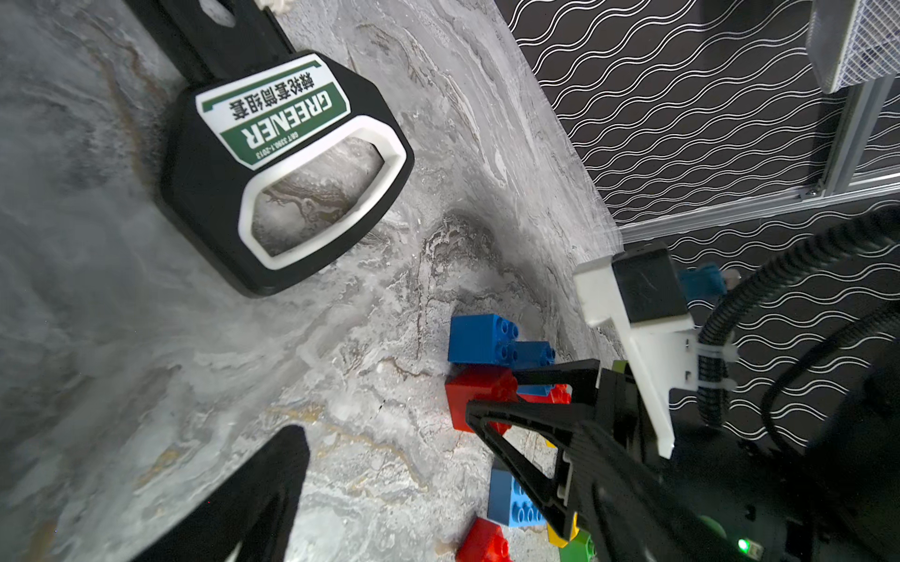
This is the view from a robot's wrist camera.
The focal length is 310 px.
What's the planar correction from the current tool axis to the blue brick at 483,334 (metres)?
0.028 m to the right, 0.050 m down
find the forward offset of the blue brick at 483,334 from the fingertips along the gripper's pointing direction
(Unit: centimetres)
11.3 cm
